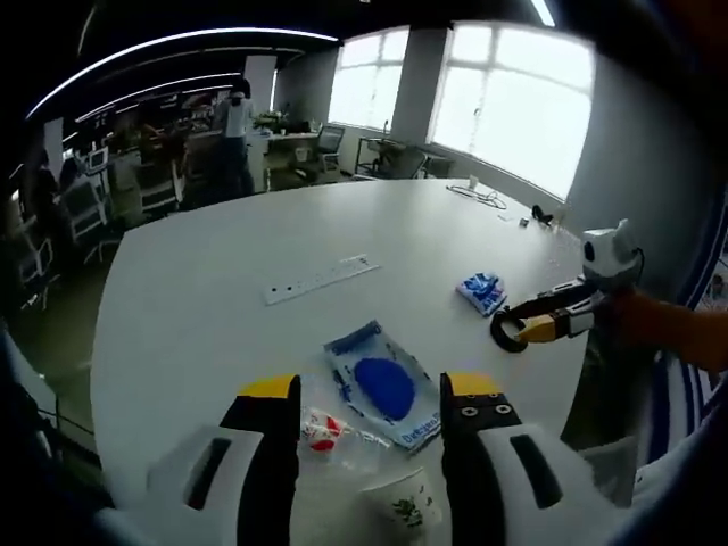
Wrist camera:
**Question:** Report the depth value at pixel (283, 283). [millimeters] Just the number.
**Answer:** 488

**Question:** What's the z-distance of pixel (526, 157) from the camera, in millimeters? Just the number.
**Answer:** 1801

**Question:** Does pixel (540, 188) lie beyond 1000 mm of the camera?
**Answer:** yes

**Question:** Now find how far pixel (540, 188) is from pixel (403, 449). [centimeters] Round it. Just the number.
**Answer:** 243

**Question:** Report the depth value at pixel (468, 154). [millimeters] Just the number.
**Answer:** 2277

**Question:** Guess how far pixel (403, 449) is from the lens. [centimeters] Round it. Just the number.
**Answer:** 26

